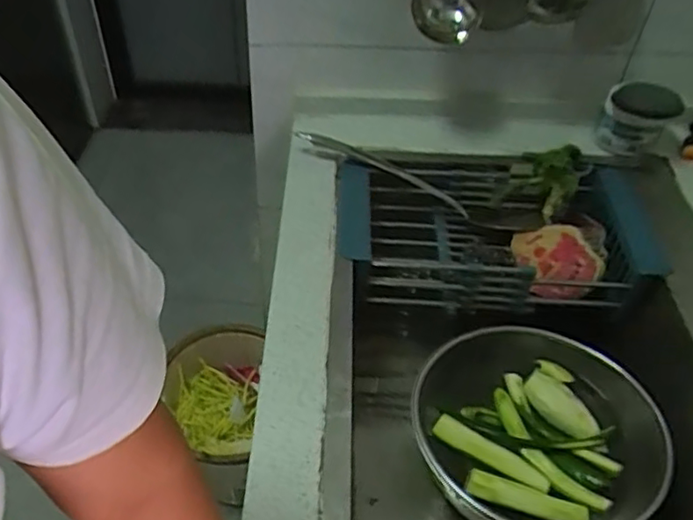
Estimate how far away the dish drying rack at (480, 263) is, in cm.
82.0
